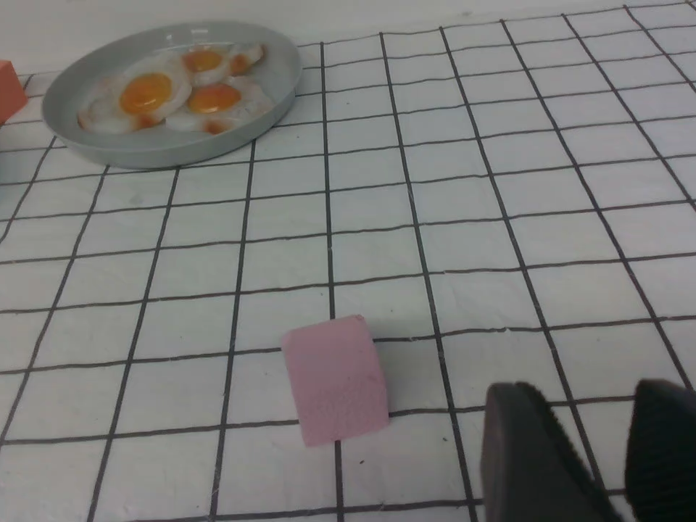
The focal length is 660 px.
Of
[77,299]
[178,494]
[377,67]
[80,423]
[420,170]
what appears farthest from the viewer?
[377,67]

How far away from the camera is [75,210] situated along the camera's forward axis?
0.399 m

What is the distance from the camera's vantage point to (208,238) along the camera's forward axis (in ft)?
1.211

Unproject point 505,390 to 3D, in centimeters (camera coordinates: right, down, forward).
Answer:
(2.5, 2.1, 10.7)

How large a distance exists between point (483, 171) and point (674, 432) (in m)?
0.306

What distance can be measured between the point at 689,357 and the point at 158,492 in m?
0.223

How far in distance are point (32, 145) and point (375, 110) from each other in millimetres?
244

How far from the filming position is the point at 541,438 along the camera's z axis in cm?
9.3

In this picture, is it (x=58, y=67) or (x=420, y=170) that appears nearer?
(x=420, y=170)

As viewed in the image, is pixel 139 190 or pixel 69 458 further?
pixel 139 190

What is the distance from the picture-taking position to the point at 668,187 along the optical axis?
1.191ft

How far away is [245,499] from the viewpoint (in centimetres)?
25.0

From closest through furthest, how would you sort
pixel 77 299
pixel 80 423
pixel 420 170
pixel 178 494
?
pixel 178 494
pixel 80 423
pixel 77 299
pixel 420 170

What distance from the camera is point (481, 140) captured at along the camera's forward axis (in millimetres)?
415

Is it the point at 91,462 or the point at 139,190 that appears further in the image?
the point at 139,190

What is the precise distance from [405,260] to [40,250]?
0.687ft

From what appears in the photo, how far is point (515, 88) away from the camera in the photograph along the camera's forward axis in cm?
45.6

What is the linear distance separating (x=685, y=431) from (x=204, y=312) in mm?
261

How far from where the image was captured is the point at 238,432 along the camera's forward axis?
27.2 centimetres

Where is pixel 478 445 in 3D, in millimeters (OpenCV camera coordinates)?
(51, 72, 258)

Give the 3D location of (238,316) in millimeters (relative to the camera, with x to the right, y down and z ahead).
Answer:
(-54, 27, 322)

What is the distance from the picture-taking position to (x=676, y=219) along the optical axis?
34.3 cm

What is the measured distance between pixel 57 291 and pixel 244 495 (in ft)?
0.550
